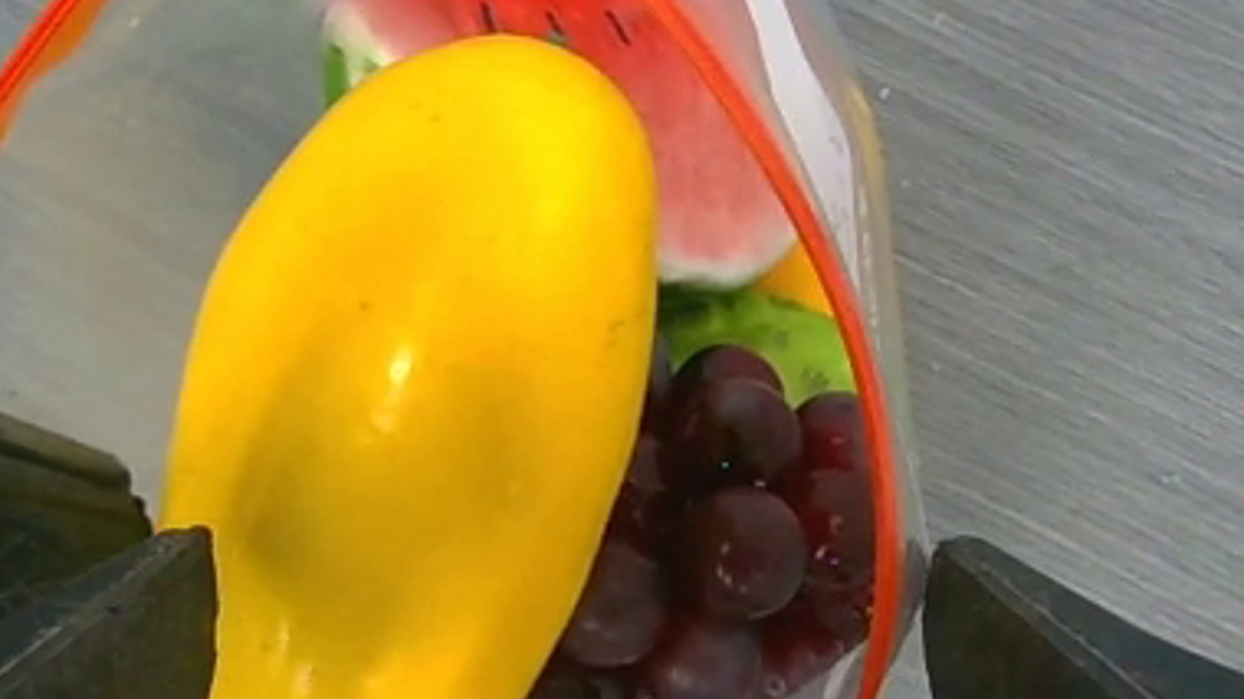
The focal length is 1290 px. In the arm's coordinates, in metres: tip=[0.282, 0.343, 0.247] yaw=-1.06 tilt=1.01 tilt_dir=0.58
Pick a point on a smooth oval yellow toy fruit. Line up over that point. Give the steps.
Smooth oval yellow toy fruit: at (421, 339)
Where the gripper would land: (580, 561)
Gap right in the picture ≈ -0.017 m
Gap up in the picture ≈ 0.025 m
Picture right, in the arm's axes = (cos(yaw), sin(yaw)) = (cos(-1.06), sin(-1.06)) = (0.489, -0.872)
Picture up, in the arm's axes = (-sin(yaw), cos(yaw)) = (0.872, 0.489)
Move = gap right × picture right + gap up × picture up = -0.017 × (0.489, -0.872) + 0.025 × (0.872, 0.489) = (0.013, 0.027) m
Target = tip + move = (0.282, 0.343) + (0.013, 0.027) = (0.295, 0.370) m
Distance to move = √(0.013² + 0.027²) = 0.030 m
Already lined up (within 0.02 m)? 0.030 ≥ 0.02, so no
